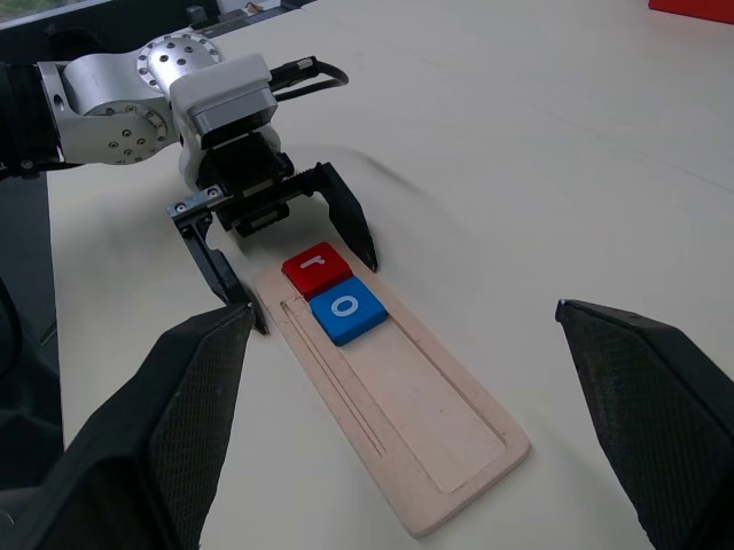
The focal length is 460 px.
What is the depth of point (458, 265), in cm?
25.9
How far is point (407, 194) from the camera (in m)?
0.312
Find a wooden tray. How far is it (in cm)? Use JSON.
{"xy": [431, 435], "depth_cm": 19.3}
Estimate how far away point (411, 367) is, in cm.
21.6
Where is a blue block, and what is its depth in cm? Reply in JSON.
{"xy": [348, 309], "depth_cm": 23.6}
